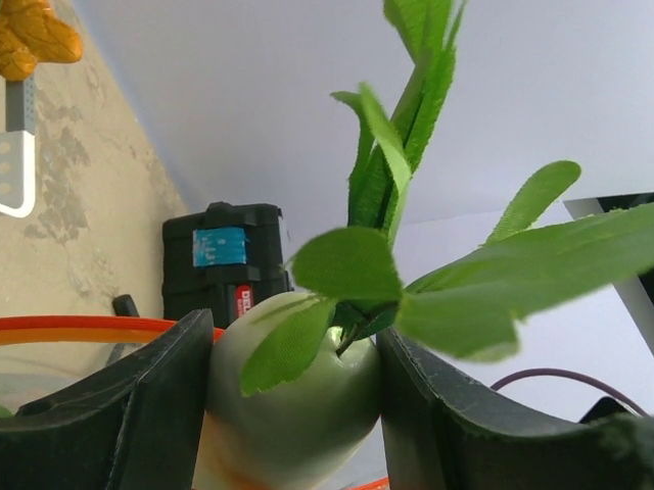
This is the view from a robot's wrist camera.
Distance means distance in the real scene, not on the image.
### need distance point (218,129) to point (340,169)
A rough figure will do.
27 centimeters

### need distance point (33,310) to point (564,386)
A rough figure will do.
94 centimeters

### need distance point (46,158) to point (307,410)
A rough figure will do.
47 centimeters

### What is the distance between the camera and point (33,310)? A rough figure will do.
40 centimeters

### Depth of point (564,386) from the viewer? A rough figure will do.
91 centimeters

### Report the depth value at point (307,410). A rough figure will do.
11 centimeters

